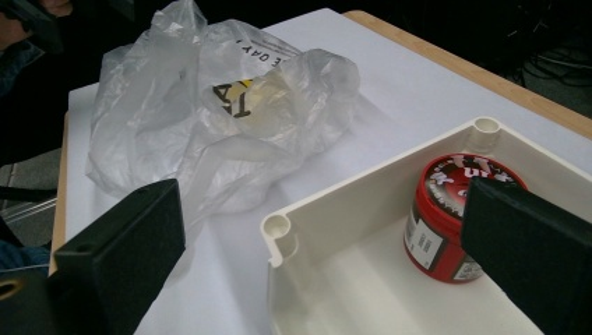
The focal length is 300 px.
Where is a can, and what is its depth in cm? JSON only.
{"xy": [447, 215], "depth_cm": 18.6}
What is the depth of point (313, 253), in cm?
23.7
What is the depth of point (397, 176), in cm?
22.5
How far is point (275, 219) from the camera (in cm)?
19.3
